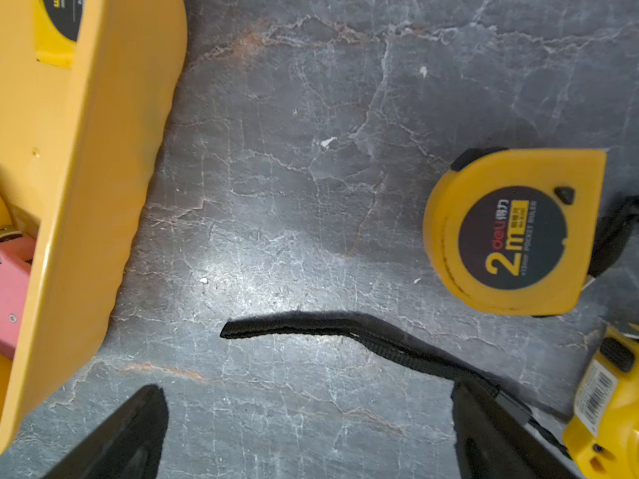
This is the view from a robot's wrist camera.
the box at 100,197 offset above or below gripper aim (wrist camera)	Up by 1.6 in.
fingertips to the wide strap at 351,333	2.7 in.
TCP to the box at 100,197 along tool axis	2.2 in.
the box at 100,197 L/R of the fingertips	Left.
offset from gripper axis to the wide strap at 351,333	Right by 0.9 in / down by 1.1 in.
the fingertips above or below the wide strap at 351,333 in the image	Below.
